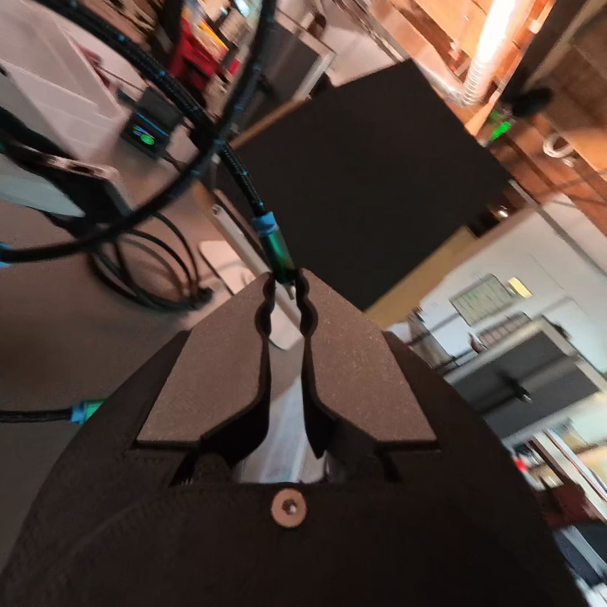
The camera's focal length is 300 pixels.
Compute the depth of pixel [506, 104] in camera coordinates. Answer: It's about 3.863 m away.
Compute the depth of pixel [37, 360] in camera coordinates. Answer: It's about 0.213 m away.
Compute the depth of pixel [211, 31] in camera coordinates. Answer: It's about 2.678 m away.
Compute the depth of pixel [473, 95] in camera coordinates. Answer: It's about 4.081 m away.
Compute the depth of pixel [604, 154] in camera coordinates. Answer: It's about 3.983 m away.
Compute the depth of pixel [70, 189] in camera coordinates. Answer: It's about 0.181 m away.
